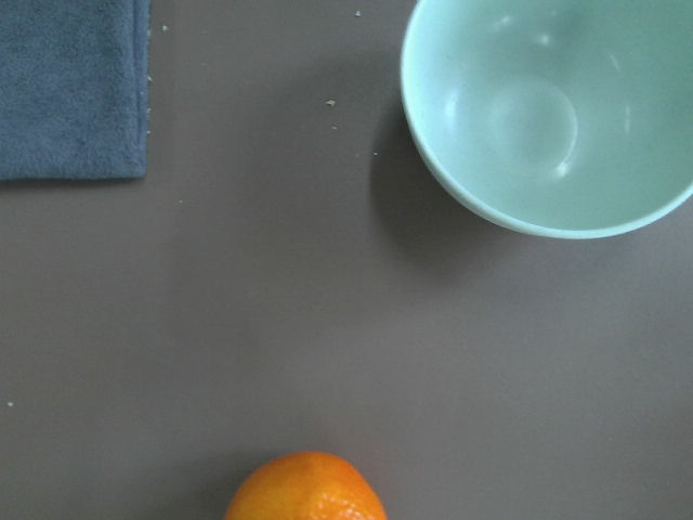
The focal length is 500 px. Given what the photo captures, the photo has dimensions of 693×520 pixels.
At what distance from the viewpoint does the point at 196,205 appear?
0.26 m

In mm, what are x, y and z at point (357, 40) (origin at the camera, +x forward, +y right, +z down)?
(265, 5, -115)

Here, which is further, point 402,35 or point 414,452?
point 402,35

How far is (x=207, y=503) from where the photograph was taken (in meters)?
0.24

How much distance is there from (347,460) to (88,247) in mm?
168

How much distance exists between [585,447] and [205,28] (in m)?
0.29

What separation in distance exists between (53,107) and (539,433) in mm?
289

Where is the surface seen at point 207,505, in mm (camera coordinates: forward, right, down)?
(240, -67, 118)

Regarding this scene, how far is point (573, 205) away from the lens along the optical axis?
0.23m

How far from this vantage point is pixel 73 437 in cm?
24.4

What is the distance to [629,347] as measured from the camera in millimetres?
246

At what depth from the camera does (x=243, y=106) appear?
0.26 m

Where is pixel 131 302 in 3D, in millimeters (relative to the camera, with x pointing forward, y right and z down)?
(251, -109, 22)

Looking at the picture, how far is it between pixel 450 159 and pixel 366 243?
0.06 metres

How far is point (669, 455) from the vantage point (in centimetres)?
24.0

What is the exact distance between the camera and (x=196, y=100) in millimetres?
263

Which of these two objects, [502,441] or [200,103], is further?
[200,103]

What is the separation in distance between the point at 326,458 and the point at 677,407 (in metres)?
0.17

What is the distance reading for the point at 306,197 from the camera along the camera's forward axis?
256 millimetres

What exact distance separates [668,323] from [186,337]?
9.39 inches
